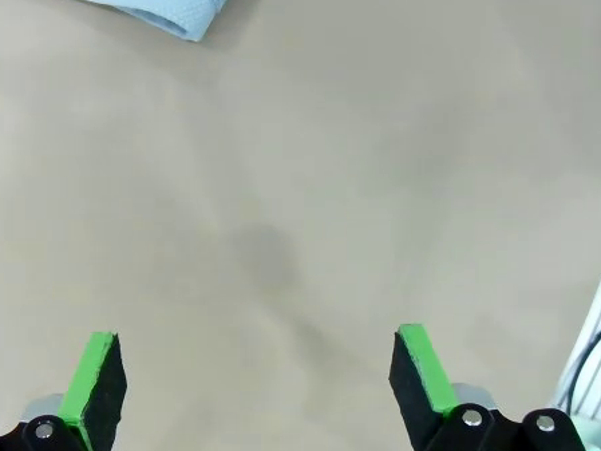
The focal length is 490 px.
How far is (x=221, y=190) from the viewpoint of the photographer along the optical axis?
0.771ft

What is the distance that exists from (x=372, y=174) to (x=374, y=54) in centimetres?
6.3

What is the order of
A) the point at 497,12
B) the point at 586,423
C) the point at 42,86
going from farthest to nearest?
the point at 586,423 > the point at 497,12 > the point at 42,86

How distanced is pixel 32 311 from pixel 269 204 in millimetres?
138

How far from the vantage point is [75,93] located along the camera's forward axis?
0.729ft

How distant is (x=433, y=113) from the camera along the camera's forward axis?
9.63 inches

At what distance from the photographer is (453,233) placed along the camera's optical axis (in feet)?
0.822

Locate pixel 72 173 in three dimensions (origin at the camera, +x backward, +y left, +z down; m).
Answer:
(-0.225, 0.114, -0.026)

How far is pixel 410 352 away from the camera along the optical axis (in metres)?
0.123

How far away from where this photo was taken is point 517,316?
259 millimetres

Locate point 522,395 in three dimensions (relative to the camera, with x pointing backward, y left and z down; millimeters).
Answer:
(-264, -137, 104)

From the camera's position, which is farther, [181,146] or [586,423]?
[586,423]

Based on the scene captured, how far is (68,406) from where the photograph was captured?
0.098 meters

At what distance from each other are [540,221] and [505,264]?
0.033 meters

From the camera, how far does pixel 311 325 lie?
0.804 ft

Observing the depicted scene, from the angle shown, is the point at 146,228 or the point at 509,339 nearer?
the point at 146,228

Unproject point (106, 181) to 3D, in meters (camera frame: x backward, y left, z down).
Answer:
(-0.228, 0.096, -0.022)

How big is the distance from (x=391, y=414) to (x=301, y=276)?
9.5 cm

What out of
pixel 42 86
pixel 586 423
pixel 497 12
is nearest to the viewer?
pixel 42 86

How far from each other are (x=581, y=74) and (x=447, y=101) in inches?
3.91

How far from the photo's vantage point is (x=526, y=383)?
264 millimetres

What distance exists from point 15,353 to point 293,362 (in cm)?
15.2
